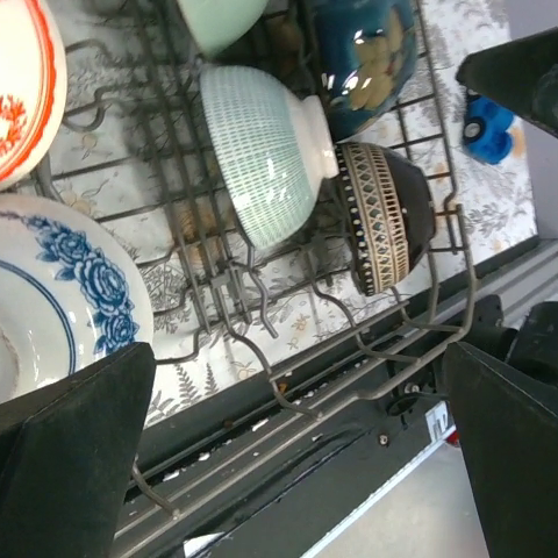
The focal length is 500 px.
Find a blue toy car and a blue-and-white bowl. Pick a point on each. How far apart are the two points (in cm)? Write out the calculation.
Blue toy car: at (488, 119), depth ≈ 53.1 cm
Blue-and-white bowl: at (6, 302), depth ≈ 18.2 cm
Gap across the image ≈ 35.5 cm
Depth gap = 53.1 − 18.2 = 34.9 cm
Distance = √(gap across the image² + depth gap²) = √(35.5² + 34.9²) = 49.8 cm
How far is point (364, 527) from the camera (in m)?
0.44
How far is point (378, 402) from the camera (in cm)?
45.1
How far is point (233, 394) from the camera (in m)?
0.36
